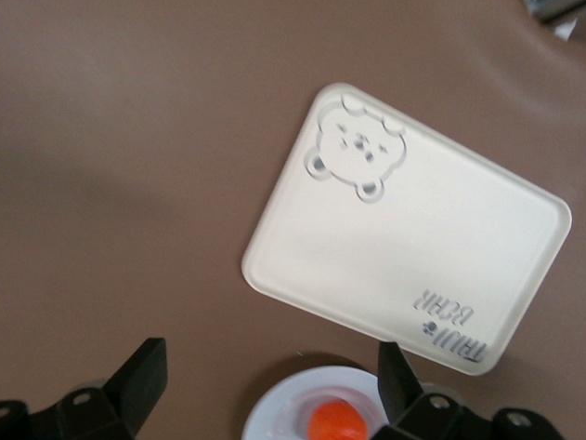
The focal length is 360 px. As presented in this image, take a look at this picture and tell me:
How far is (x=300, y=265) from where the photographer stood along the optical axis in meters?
0.450

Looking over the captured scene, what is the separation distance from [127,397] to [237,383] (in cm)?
38.7

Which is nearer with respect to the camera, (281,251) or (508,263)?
(281,251)

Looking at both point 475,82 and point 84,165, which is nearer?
point 84,165

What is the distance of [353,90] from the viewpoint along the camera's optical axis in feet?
1.401

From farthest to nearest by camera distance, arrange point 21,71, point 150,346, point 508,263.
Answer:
point 508,263
point 21,71
point 150,346

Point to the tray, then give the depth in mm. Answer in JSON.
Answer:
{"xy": [404, 240], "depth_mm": 459}

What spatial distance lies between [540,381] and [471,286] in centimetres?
19.4

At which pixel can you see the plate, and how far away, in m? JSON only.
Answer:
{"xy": [273, 417], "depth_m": 0.457}

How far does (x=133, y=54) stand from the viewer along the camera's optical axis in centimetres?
39.9

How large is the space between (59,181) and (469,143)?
1.622ft

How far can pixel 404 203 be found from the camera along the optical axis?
1.484ft

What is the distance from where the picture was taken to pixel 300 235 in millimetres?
445

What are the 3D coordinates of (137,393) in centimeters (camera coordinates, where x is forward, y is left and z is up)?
(12.3, 5.3, -6.0)

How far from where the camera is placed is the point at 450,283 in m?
0.474

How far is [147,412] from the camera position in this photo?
13.2 centimetres

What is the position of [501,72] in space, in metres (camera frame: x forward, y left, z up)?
(0.444, -0.258, 0.183)

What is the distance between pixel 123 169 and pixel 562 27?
1.834 feet

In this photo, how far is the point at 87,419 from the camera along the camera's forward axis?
9.4 cm
